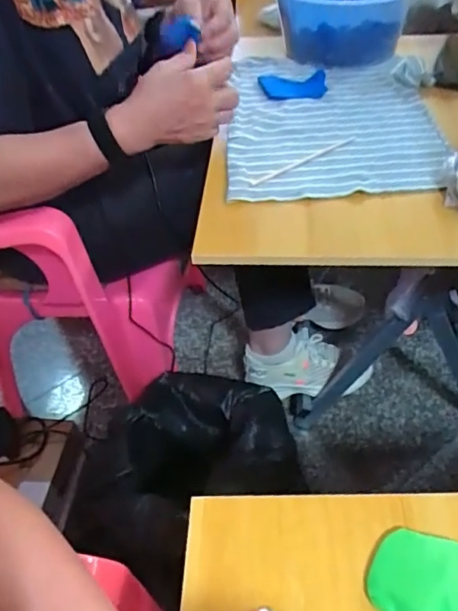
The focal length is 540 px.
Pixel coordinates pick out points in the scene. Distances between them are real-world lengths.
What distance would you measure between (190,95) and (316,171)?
17.8 cm

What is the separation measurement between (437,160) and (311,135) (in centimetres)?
18.3

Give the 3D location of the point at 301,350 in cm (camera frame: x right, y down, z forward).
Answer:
(13.3, 8.2, 97.9)

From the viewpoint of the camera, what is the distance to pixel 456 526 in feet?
1.246

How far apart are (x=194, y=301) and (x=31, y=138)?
26.66 inches

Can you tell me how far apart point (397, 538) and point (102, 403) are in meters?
0.846

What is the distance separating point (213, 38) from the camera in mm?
824

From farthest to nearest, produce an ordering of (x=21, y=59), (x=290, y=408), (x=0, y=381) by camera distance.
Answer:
(x=0, y=381) → (x=290, y=408) → (x=21, y=59)

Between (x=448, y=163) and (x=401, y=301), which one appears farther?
(x=401, y=301)

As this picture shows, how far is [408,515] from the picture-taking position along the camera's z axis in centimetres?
38.7

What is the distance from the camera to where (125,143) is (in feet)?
2.169

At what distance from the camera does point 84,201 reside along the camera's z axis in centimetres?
75.1

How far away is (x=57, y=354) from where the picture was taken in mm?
1304

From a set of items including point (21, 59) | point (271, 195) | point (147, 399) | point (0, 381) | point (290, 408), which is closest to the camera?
point (271, 195)

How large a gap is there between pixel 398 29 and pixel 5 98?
0.732 meters

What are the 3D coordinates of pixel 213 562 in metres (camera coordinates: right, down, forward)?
(-0.011, 0.182, 0.381)

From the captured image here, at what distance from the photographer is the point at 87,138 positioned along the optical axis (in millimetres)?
663

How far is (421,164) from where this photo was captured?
0.677 m

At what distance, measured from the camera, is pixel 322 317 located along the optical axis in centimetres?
109.0

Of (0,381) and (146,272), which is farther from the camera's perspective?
(0,381)

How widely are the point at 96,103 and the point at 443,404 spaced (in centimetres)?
81.8

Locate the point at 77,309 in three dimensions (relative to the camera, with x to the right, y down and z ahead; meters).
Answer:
(-0.246, 0.006, 0.889)

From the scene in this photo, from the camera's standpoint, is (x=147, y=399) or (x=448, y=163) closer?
(x=448, y=163)
